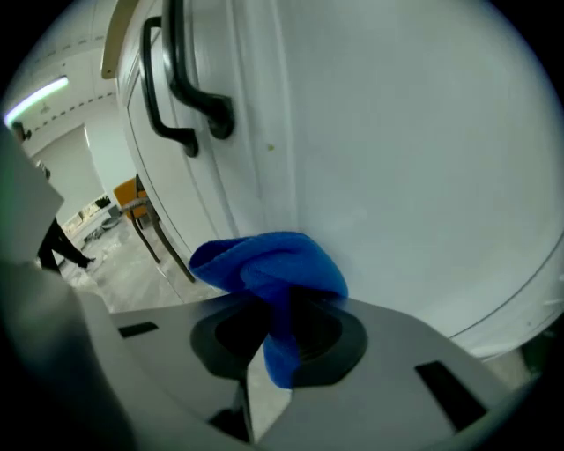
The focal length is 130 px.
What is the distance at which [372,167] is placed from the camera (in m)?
0.040

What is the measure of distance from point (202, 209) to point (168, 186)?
0.081 m

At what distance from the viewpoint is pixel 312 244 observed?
8.5 centimetres

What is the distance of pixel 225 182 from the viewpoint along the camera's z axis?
0.081 meters

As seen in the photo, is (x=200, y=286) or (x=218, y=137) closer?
(x=218, y=137)

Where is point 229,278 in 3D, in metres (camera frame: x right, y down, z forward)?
(-0.042, 0.045, 0.095)

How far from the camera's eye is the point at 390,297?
6.9 centimetres

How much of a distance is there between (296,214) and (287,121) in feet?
0.141

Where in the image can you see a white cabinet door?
(406, 150)

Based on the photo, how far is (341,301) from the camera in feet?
0.224

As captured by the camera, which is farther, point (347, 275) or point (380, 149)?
point (347, 275)

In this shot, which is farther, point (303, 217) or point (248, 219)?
point (248, 219)

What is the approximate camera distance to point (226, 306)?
63mm

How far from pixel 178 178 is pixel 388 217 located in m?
0.173

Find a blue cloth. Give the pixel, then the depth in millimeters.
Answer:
(274, 263), 88 millimeters

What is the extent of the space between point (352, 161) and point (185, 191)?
15.3cm

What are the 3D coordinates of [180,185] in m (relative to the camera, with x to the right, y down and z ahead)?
(-0.112, -0.039, 0.121)

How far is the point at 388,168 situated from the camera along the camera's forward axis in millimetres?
37

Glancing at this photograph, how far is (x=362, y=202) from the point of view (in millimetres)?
49
